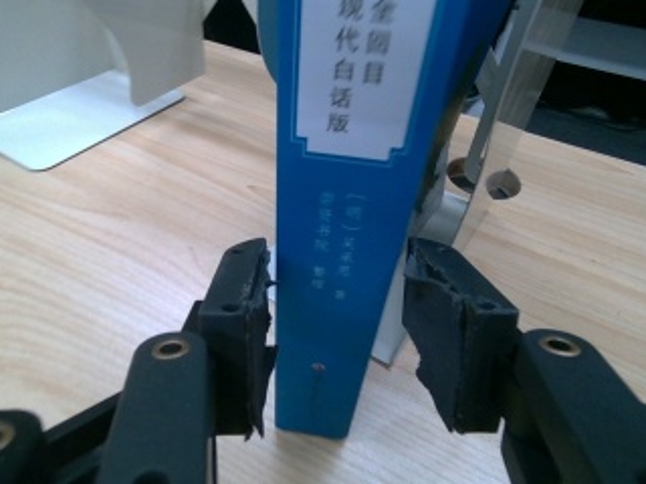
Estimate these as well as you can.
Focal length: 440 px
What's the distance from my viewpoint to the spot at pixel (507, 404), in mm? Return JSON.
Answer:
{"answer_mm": 74}
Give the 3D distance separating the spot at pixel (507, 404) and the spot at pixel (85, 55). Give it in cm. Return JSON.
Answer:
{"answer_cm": 39.5}
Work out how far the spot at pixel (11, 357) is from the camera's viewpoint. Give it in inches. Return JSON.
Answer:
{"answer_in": 6.9}
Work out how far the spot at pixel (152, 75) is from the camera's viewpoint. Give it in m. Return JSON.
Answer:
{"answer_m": 0.291}
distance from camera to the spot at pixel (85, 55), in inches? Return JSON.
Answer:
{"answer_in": 13.6}
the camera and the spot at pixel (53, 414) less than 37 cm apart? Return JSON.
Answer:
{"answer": true}
